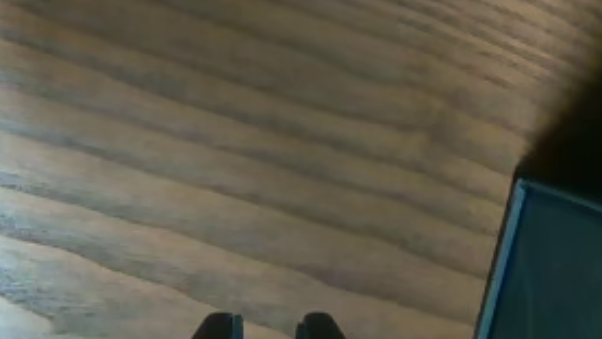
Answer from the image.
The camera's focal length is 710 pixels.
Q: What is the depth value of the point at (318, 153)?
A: Approximately 19.6 cm.
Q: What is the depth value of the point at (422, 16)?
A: Approximately 19.8 cm.
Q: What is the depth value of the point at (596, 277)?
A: Approximately 20.0 cm.
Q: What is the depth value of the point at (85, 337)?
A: Approximately 18.1 cm.
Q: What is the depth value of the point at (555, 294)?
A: Approximately 21.2 cm.
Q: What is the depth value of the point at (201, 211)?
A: Approximately 18.6 cm.
